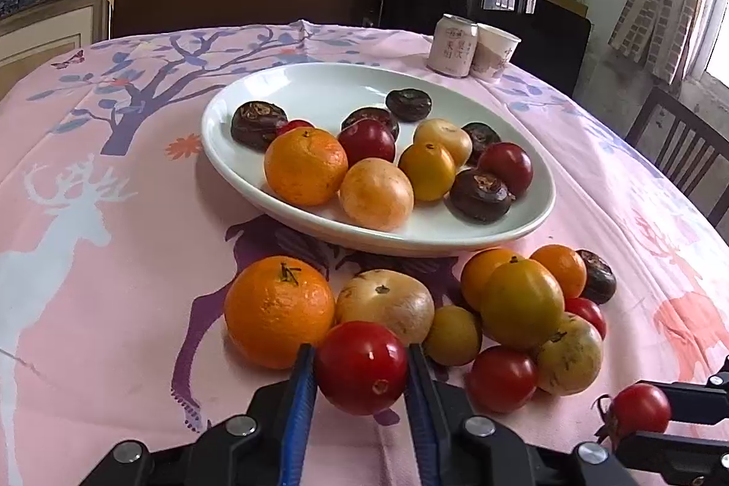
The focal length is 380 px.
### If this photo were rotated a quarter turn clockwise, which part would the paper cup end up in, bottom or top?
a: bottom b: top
a

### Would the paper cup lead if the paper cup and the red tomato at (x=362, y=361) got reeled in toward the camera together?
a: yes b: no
b

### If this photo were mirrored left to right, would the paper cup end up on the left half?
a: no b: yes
b

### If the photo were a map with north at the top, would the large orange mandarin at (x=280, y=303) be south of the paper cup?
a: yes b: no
a

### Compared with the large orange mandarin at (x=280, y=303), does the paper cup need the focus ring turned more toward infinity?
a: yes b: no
a

